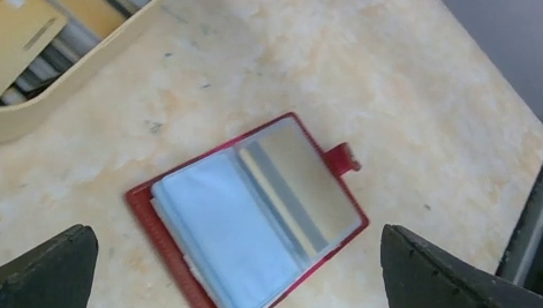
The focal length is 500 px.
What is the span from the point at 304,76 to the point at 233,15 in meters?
0.077

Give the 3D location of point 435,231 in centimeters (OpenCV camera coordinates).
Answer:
(13.6, 6.5, 42.5)

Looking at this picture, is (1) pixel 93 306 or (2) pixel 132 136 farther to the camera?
(2) pixel 132 136

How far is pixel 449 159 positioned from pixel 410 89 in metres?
0.077

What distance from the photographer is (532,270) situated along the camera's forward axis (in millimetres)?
467

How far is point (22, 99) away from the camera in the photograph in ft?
0.845

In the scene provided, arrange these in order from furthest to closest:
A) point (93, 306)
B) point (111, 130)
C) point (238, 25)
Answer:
point (238, 25), point (111, 130), point (93, 306)

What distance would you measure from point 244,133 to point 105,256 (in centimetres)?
13.7

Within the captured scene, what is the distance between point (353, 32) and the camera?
0.489 metres

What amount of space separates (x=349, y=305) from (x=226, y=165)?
0.127 meters

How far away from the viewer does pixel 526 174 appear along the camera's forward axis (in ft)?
1.817

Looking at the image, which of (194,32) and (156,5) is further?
(194,32)

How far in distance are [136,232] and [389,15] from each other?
0.383 metres

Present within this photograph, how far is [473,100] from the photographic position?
22.03 inches

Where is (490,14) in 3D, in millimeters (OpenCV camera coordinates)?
(285, -182, 677)

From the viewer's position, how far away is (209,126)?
34.0cm

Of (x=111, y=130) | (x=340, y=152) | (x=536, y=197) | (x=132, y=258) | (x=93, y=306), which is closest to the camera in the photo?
(x=93, y=306)

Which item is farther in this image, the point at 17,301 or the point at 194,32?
the point at 194,32

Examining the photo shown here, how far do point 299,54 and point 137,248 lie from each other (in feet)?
0.749

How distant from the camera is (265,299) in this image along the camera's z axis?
293mm

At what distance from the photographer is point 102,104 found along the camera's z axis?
0.301 metres

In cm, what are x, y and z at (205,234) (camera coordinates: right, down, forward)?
(-3.9, 4.7, 28.8)

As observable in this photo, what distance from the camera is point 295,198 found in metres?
0.339
